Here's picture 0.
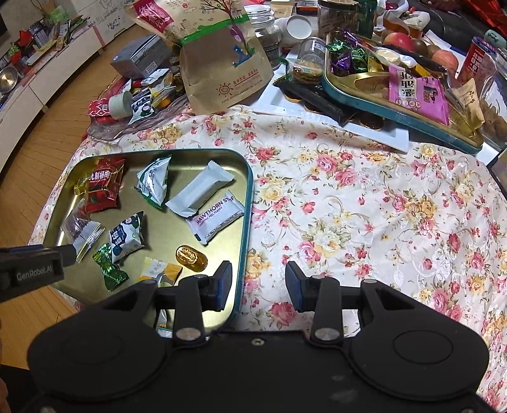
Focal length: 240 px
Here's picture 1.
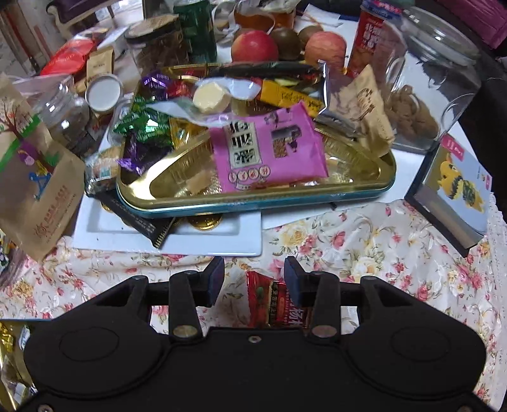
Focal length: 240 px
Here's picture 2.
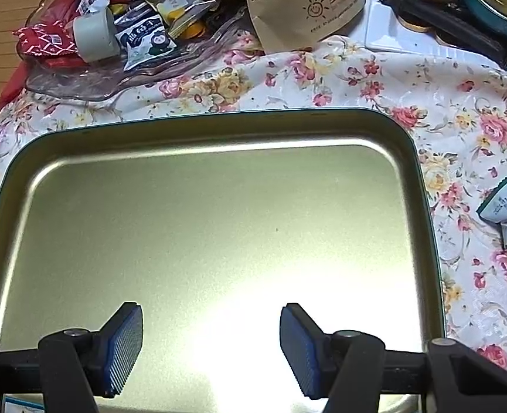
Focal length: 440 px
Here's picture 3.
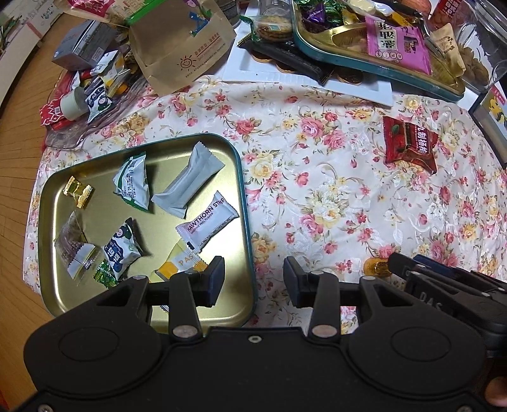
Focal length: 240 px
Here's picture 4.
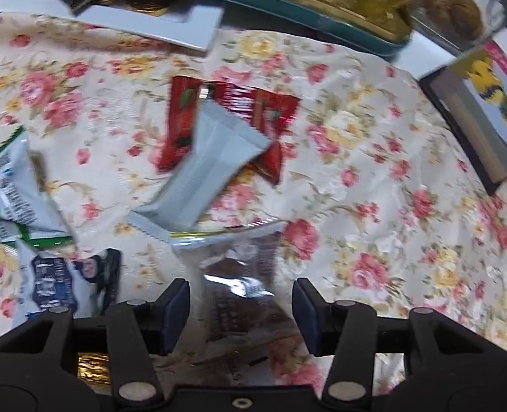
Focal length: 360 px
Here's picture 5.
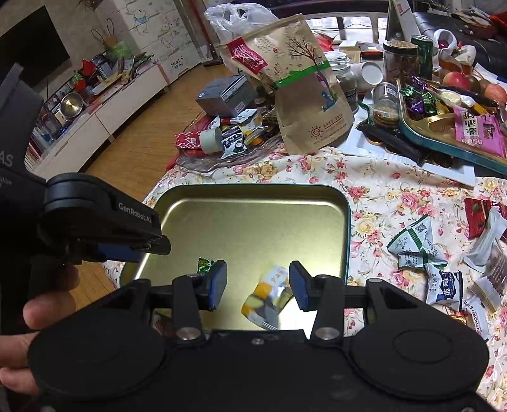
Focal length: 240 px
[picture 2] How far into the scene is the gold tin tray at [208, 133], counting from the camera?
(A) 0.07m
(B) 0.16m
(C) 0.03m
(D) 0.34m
D
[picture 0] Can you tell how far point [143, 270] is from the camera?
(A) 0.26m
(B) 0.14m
A
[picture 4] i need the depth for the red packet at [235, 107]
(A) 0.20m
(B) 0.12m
A
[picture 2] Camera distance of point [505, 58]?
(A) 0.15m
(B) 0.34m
B
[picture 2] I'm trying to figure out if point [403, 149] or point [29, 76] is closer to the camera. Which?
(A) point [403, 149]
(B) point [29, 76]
A
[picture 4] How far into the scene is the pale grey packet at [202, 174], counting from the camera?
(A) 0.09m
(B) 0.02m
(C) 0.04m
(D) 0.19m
D
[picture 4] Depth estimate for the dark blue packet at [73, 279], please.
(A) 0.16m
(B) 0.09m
A
